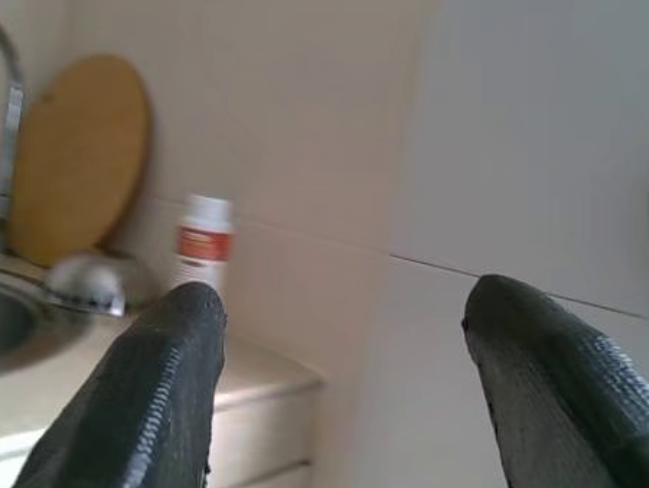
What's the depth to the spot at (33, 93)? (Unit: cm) 81.5 centimetres
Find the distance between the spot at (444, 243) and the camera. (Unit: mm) 449 millimetres
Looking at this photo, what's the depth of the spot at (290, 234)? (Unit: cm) 54.5 centimetres
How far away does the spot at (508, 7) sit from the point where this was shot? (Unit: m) 0.432 metres
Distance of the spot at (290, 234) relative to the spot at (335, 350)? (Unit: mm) 116 millimetres
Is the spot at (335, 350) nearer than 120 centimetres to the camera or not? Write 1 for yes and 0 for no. 1
